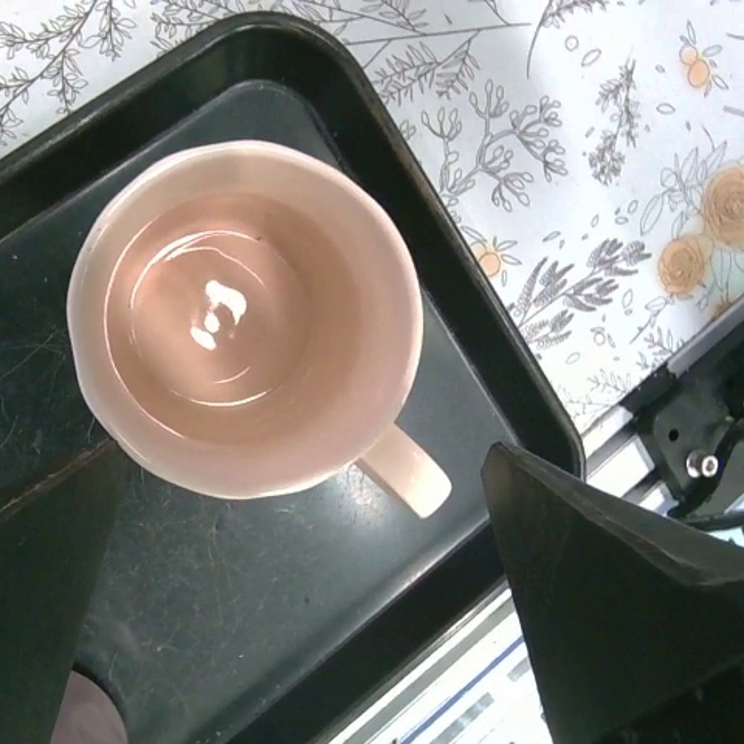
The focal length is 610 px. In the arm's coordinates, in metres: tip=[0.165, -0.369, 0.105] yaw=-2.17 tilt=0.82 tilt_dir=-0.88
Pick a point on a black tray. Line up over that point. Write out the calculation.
Black tray: at (231, 608)
Spot straight below the gripper: (238, 404)
Offset right in the picture ≈ -0.004 m
Offset up in the picture ≈ -0.085 m
Picture right, in the arm's axes = (cos(yaw), sin(yaw)) = (cos(-2.17), sin(-2.17)) = (-0.564, -0.826)
Picture up, in the arm's axes = (-sin(yaw), cos(yaw)) = (0.826, -0.564)
Move = offset right × picture right + offset up × picture up = -0.004 × (-0.564, -0.826) + (-0.085) × (0.826, -0.564) = (-0.068, 0.051) m
Goal = tip + move = (0.165, -0.369) + (-0.068, 0.051) = (0.097, -0.318) m
Distance to move = √((-0.068)² + 0.051²) = 0.085 m
Lined up before the move (within 0.02 m)? 0.085 ≥ 0.02, so no
